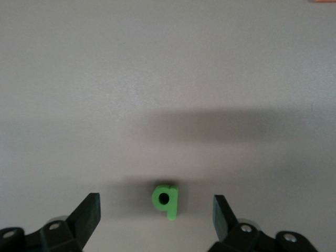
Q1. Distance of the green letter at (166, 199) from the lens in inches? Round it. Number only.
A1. 8

